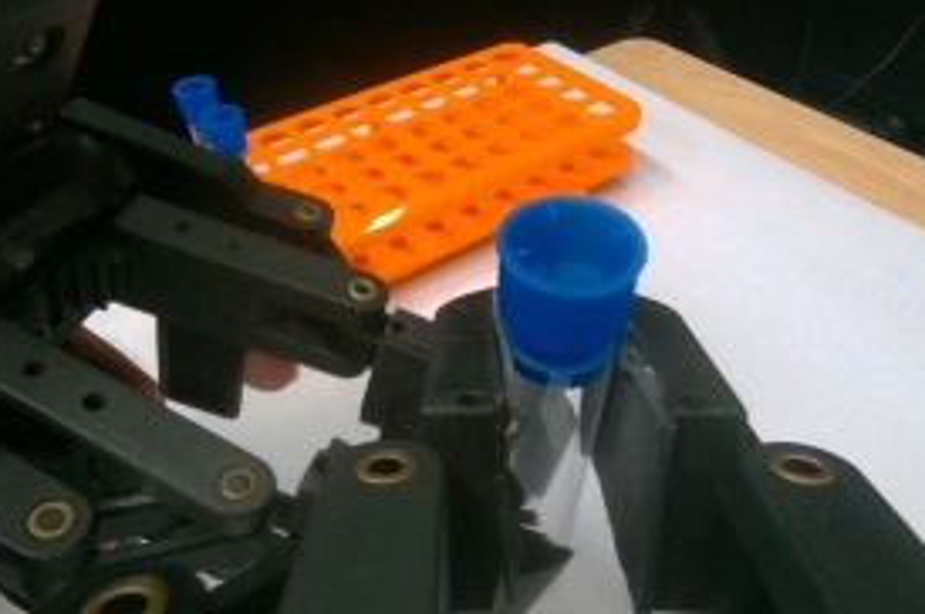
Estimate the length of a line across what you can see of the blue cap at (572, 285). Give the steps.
True size ≈ 1.9 cm
Opposite edges: (572, 197), (572, 382)
Apparent size = 382 - 197 = 185 px
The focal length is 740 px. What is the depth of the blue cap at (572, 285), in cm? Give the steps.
Depth = focal length * true size / apparent size = 740 * 1.9 / 185 = 7.6 cm
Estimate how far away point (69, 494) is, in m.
0.10
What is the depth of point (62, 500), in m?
0.10
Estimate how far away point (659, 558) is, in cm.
7.8
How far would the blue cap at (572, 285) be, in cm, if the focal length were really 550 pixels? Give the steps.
Depth = focal length * true size / apparent size = 550 * 1.9 / 185 = 5.6 cm
